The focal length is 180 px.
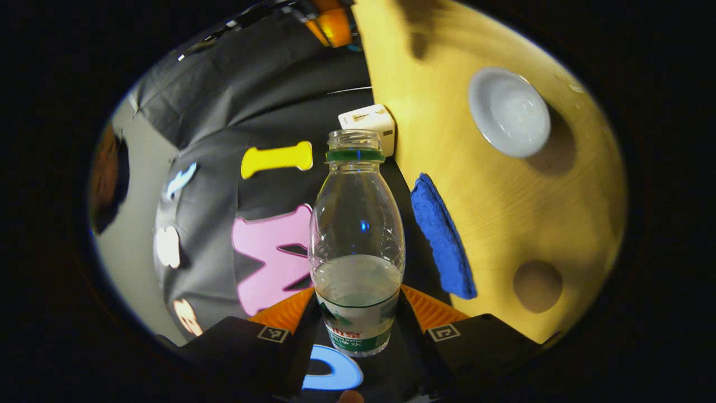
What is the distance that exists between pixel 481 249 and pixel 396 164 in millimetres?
510

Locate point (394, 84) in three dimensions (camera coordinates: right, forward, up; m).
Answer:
(0.099, 0.370, 0.359)

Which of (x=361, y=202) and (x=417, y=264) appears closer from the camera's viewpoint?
(x=361, y=202)

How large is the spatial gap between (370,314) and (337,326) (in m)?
0.028

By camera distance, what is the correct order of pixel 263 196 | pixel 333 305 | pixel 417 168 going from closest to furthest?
pixel 333 305 < pixel 417 168 < pixel 263 196

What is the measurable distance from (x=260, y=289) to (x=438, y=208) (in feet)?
1.744

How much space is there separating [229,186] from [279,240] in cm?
37.1

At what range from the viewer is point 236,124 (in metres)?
0.621

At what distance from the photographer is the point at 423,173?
0.424 metres

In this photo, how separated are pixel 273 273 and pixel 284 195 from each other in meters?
0.277

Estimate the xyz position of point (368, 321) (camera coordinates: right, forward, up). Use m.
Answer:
(0.007, 0.092, -0.085)

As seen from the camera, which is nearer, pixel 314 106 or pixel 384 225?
pixel 384 225

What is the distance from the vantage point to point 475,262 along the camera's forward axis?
246mm

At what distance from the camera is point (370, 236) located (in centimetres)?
9.2

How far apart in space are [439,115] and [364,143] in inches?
10.15

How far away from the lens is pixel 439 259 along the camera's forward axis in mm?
375

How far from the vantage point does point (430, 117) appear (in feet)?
0.956

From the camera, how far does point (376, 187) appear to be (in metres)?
0.096

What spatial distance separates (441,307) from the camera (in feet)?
0.291

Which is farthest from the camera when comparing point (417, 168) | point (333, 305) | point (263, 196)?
point (263, 196)

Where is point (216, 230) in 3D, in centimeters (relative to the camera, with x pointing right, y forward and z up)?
(-53.8, 52.5, -11.7)

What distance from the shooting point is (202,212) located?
564mm
